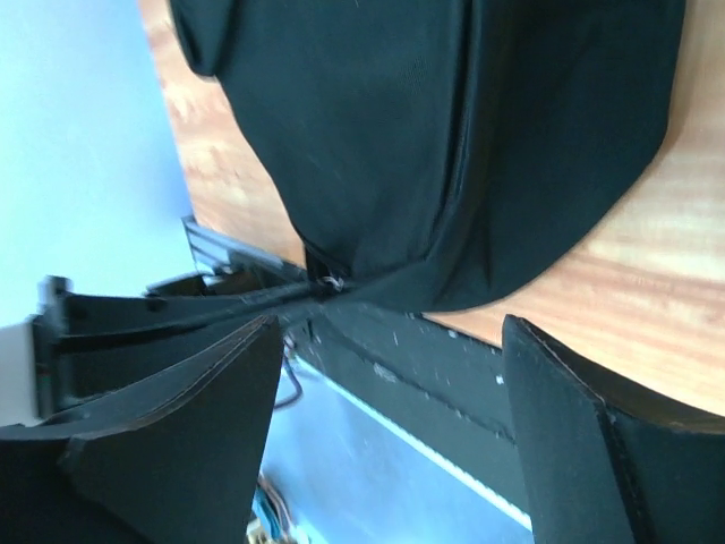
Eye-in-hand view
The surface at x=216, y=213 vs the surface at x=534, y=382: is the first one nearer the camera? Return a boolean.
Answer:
false
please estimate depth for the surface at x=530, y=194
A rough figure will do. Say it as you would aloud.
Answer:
two hundred eighteen millimetres
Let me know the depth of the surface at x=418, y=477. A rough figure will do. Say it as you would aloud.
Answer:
four hundred twenty-five millimetres
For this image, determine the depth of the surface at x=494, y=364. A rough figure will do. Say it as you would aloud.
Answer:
three hundred one millimetres
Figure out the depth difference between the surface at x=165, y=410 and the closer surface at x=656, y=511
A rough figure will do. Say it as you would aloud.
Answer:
twenty-one millimetres
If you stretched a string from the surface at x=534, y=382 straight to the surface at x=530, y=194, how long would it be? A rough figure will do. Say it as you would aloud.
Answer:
one hundred thirty-four millimetres
